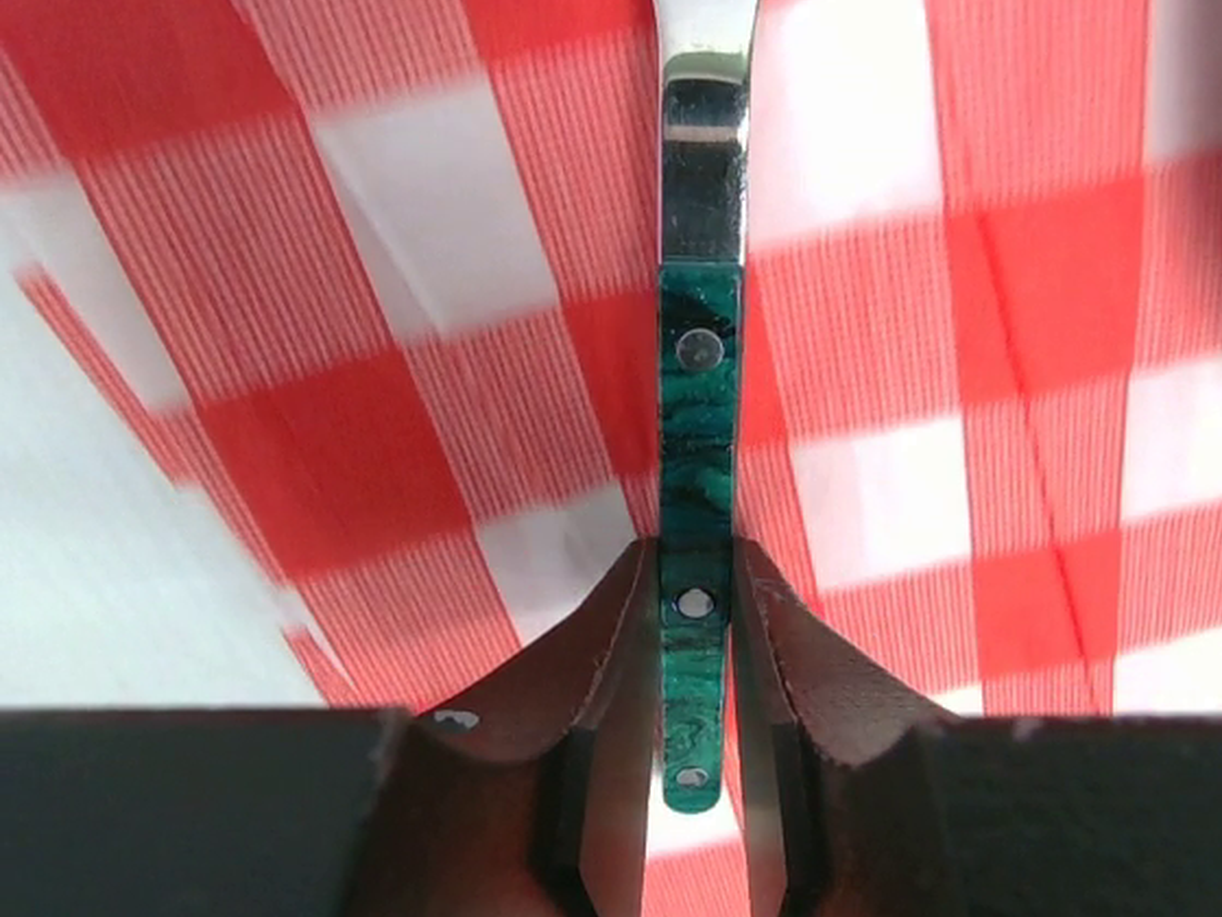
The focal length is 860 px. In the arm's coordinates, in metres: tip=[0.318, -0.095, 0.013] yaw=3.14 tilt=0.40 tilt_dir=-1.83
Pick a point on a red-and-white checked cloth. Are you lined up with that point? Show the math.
Red-and-white checked cloth: at (328, 167)
Where the gripper would land: (693, 557)
Offset right in the image ≈ -0.047 m
Offset up in the image ≈ 0.067 m
Image right, in the arm's axes = (cos(yaw), sin(yaw)) = (cos(3.14), sin(3.14)) = (-1.000, 0.002)
Image up, in the arm's axes = (-sin(yaw), cos(yaw)) = (-0.002, -1.000)
Move = offset right × image right + offset up × image up = -0.047 × (-1.000, 0.002) + 0.067 × (-0.002, -1.000) = (0.047, -0.067) m
Target = tip + move = (0.318, -0.095) + (0.047, -0.067) = (0.365, -0.162) m
Length of the move = √(0.047² + (-0.067)²) = 0.082 m
Lined up (within 0.02 m)? 0.082 ≥ 0.02, so no
